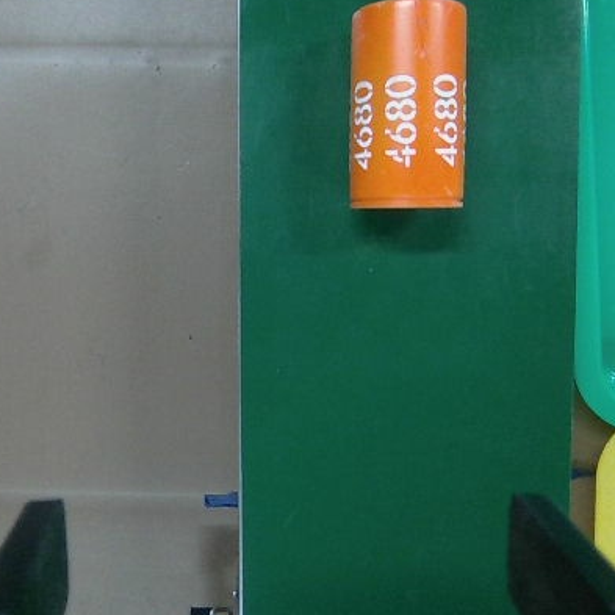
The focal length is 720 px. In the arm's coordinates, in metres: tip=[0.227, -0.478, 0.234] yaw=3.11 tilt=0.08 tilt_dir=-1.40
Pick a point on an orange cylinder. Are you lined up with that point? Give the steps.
Orange cylinder: at (409, 41)
Where the gripper would land: (265, 379)
Gap right in the image ≈ 0.056 m
Gap up in the image ≈ 0.137 m
Image right, in the arm's axes = (cos(yaw), sin(yaw)) = (cos(3.11), sin(3.11)) = (-1.000, 0.032)
Image up, in the arm's axes = (-sin(yaw), cos(yaw)) = (-0.032, -1.000)
Move = gap right × image right + gap up × image up = 0.056 × (-1.000, 0.032) + 0.137 × (-0.032, -1.000) = (-0.060, -0.135) m
Goal = tip + move = (0.227, -0.478) + (-0.060, -0.135) = (0.167, -0.613) m
Length of the move = √((-0.060)² + (-0.135)²) = 0.148 m
Lined up (within 0.02 m)? 0.148 ≥ 0.02, so no
